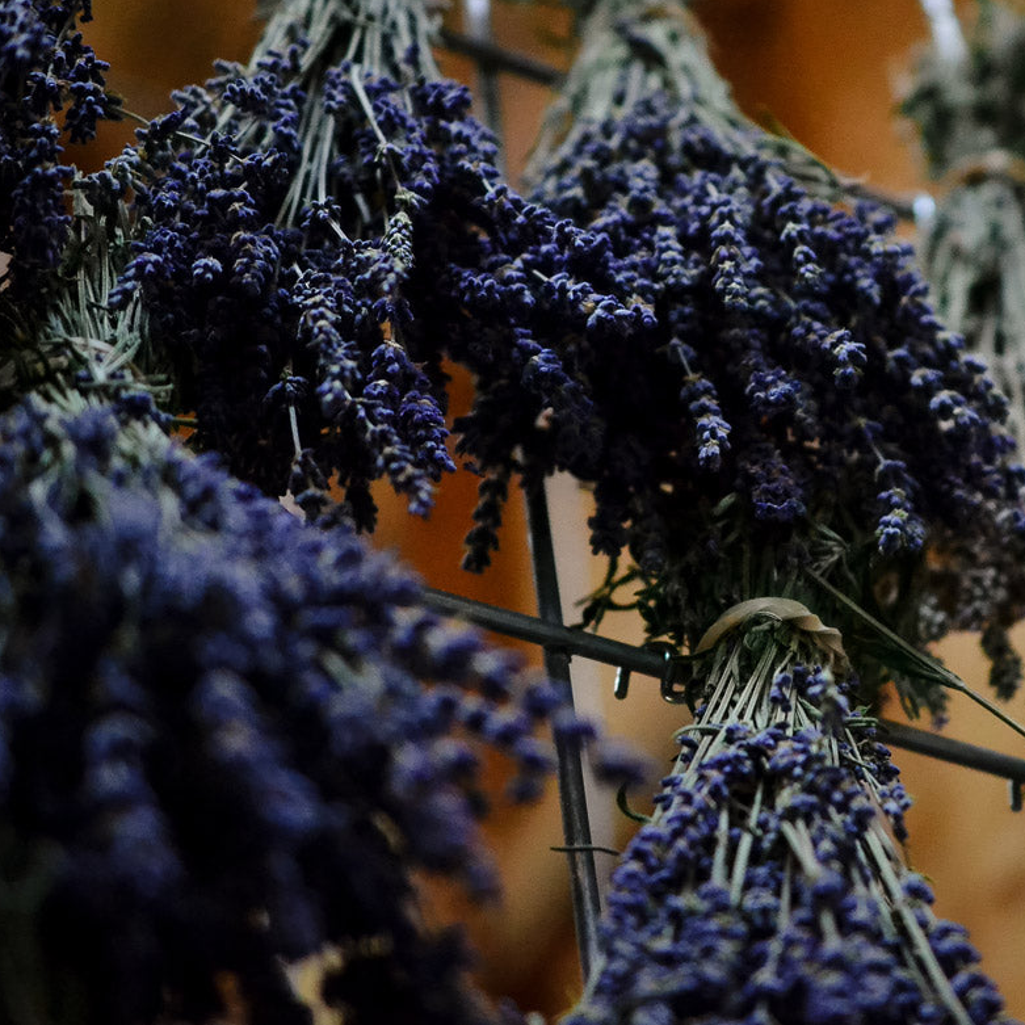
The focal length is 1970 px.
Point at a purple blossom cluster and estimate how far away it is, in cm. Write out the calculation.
Location: (337, 271)
Edges: (225, 67), (483, 554)
Apparent span = √((483 - 225)² + (554 - 67)²) = 551 px
True span ≈ 16.7 cm
Distance from the camera = focal length × true span / apparent span = 1970 × 16.7 / 551 = 59.7 cm
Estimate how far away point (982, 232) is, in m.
0.86
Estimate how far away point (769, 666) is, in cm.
60.6
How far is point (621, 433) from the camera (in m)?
0.66
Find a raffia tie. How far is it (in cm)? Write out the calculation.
Location: (774, 616)
Edges: (714, 621), (840, 633)
Apparent span = √((840 - 714)² + (633 - 621)²) = 127 px
True span ≈ 3.9 cm
Distance from the camera = focal length × true span / apparent span = 1970 × 3.9 / 127 = 60.5 cm
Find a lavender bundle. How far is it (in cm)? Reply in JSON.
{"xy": [746, 339], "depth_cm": 63.4}
